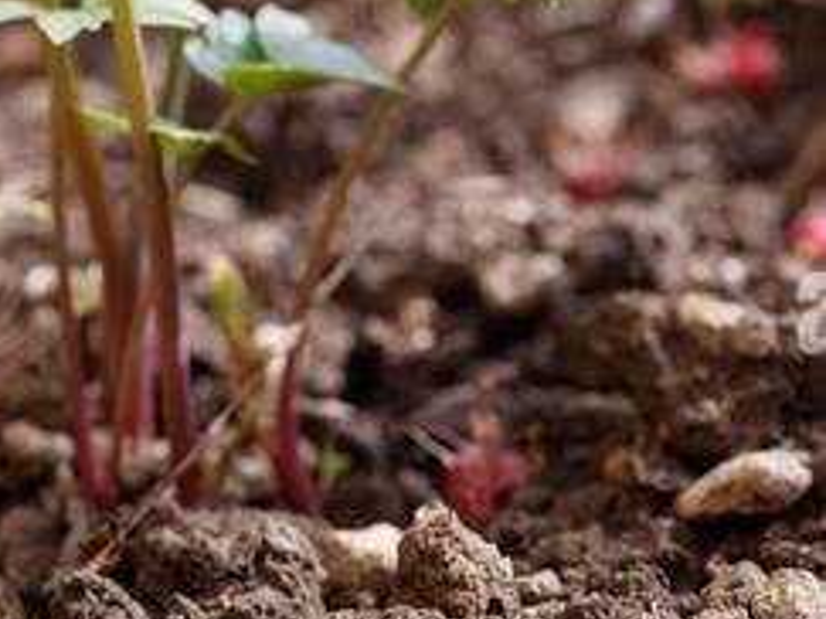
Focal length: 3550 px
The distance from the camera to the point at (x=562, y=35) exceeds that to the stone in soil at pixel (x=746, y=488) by 24.2 centimetres.
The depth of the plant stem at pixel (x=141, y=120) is 58.9 centimetres.
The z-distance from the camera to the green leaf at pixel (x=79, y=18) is 57.3 centimetres.
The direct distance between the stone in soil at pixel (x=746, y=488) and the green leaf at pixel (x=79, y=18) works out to 14.1 centimetres.
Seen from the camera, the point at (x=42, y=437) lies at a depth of 66.7 centimetres.
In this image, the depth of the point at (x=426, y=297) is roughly 71.1 centimetres.
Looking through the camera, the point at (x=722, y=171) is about 77.0 centimetres away.
